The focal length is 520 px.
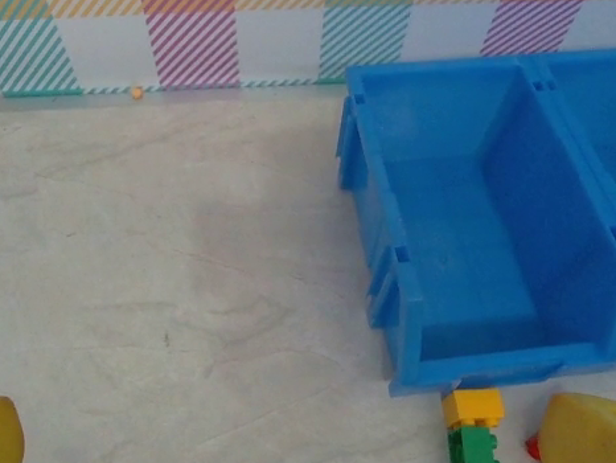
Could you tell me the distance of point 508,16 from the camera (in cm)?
53.9

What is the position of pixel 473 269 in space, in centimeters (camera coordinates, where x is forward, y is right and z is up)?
(45.0, 14.0, -3.2)

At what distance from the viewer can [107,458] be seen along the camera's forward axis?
0.354 meters

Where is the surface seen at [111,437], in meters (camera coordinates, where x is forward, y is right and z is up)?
(0.361, -0.140, -0.147)

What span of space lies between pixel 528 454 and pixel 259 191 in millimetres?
300

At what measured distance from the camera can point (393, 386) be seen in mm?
379

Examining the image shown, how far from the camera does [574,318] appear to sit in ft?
1.275

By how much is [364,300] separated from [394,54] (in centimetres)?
28.5

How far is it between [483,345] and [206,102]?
0.355 metres

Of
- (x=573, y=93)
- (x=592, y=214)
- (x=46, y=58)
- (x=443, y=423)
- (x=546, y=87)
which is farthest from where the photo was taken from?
(x=46, y=58)

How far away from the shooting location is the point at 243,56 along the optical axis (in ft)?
1.781

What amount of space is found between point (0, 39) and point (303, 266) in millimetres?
376

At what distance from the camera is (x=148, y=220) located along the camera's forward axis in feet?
1.507

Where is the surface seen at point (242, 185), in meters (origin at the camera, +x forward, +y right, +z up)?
(0.486, -0.062, 0.043)

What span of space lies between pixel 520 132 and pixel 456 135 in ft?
0.211

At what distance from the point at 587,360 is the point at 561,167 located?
0.447 feet

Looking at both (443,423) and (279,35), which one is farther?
(279,35)

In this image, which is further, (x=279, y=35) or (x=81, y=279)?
(x=279, y=35)

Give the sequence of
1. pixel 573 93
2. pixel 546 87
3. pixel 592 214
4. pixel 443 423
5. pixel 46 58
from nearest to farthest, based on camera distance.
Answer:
pixel 592 214, pixel 443 423, pixel 546 87, pixel 573 93, pixel 46 58

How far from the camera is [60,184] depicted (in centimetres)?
47.4

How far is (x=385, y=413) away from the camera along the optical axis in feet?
1.260

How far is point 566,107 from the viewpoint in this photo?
0.403 metres

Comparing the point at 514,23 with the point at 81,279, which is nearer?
the point at 81,279
